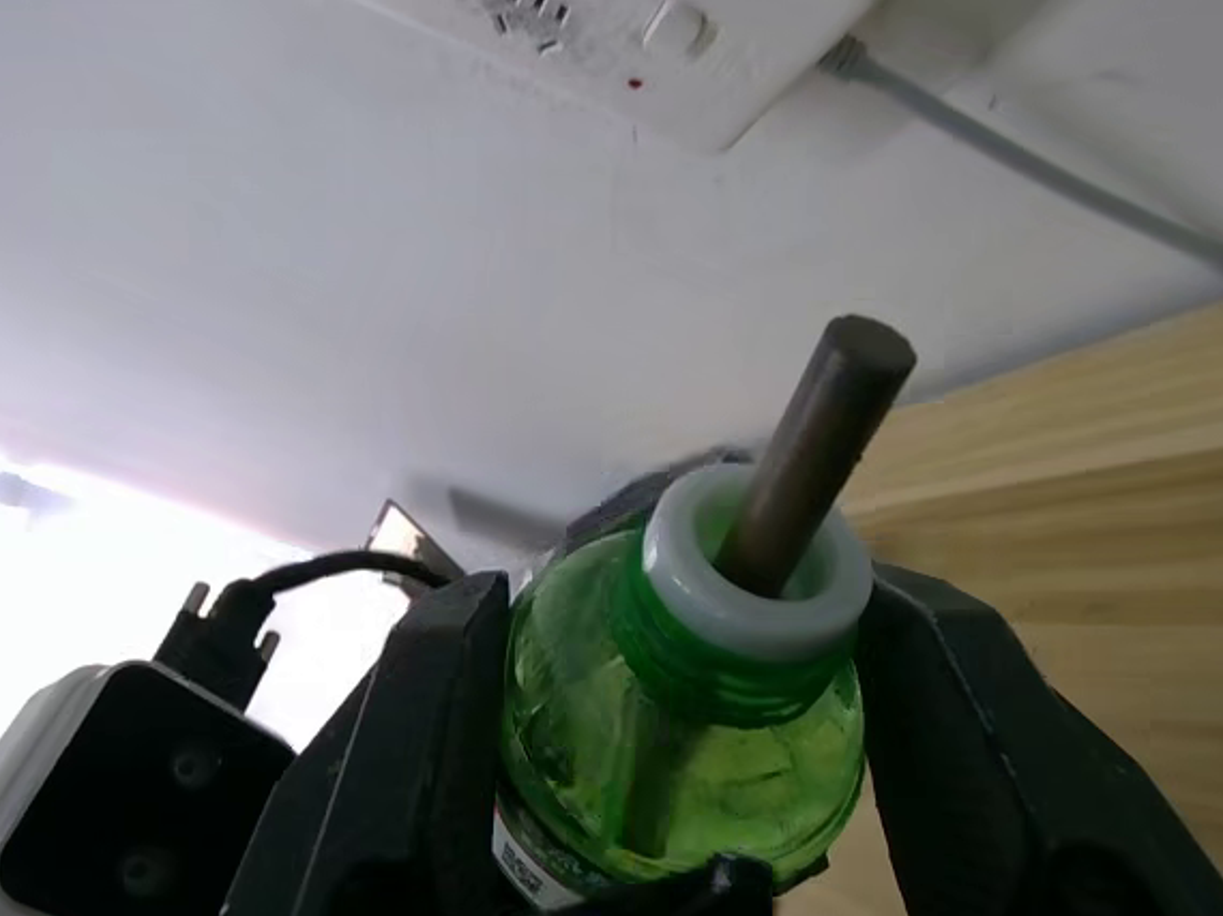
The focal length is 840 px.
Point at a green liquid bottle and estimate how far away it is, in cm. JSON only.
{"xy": [683, 721], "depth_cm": 8.2}
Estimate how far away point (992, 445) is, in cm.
33.5
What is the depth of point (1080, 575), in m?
0.279
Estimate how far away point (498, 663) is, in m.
0.090
